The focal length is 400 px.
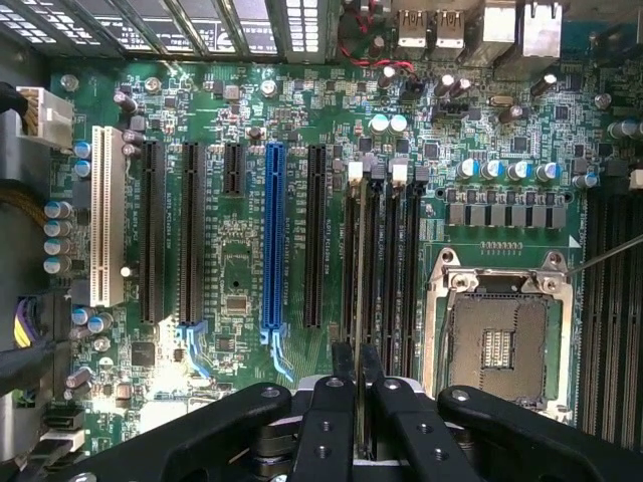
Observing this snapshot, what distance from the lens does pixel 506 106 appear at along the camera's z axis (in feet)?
0.651

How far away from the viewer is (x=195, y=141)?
197 mm

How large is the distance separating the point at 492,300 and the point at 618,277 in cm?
6.6

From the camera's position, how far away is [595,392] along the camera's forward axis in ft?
0.667

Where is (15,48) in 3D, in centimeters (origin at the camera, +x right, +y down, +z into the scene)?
(-14.1, -9.1, 18.1)

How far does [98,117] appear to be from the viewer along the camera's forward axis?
195mm

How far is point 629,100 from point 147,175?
24.4 cm

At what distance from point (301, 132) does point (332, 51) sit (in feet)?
0.131

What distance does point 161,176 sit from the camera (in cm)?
19.2

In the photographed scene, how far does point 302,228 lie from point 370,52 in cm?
9.2

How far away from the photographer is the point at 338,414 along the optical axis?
0.093 m

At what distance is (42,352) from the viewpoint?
5.73 inches

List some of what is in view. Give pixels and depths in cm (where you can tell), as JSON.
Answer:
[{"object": "ram", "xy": [361, 292]}, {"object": "processor socket", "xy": [500, 340], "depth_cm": 20.2}]

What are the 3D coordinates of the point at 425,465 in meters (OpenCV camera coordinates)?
(0.019, 0.041, 0.073)

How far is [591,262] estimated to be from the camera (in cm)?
17.9
